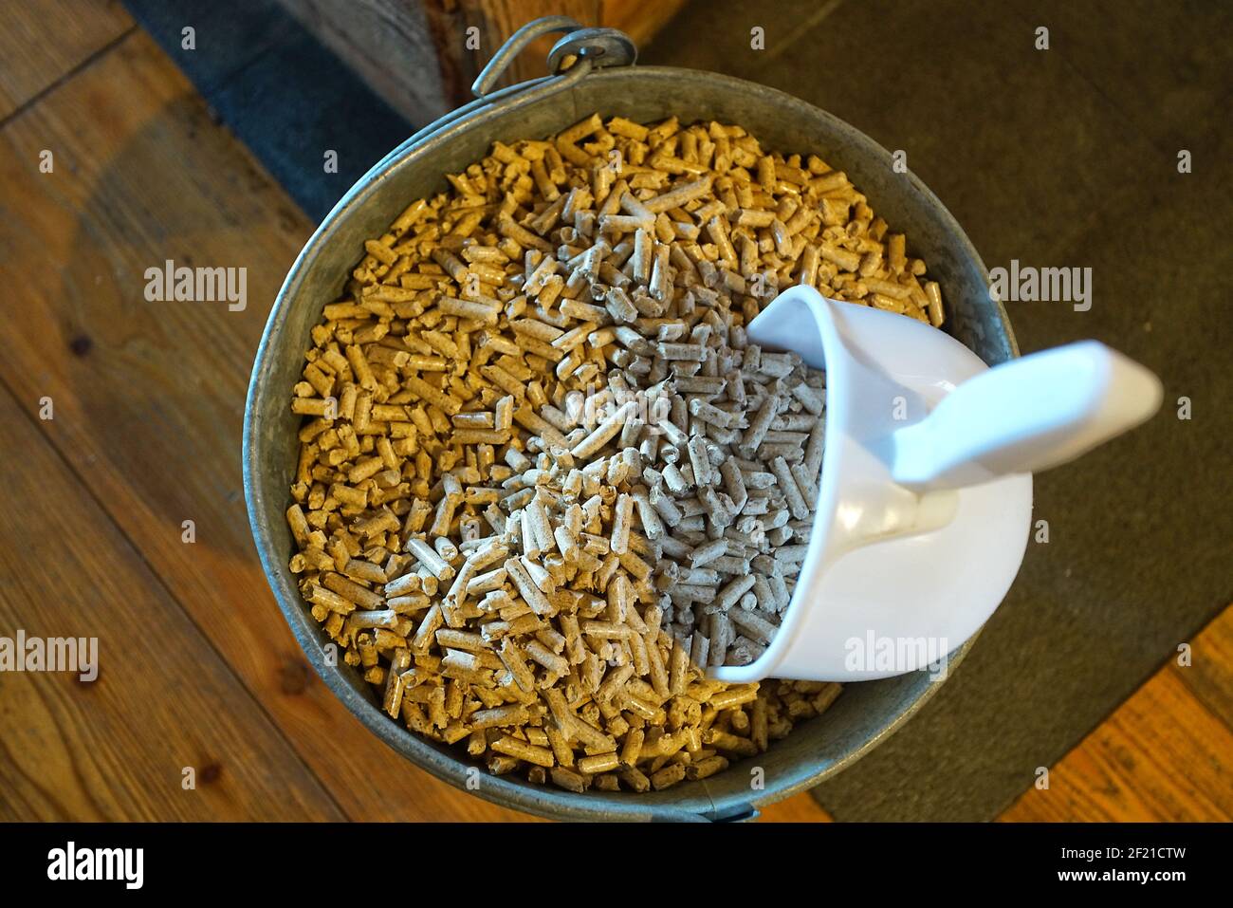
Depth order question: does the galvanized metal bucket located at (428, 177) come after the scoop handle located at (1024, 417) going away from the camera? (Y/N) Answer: Y
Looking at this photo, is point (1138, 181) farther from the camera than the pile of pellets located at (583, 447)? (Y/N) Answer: Y
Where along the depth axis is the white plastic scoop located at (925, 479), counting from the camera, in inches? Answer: 20.2 inches
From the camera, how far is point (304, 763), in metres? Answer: 0.722 metres
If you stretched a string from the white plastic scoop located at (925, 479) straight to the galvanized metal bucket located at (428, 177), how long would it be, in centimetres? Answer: 24.0 centimetres
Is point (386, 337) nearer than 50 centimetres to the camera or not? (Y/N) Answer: N
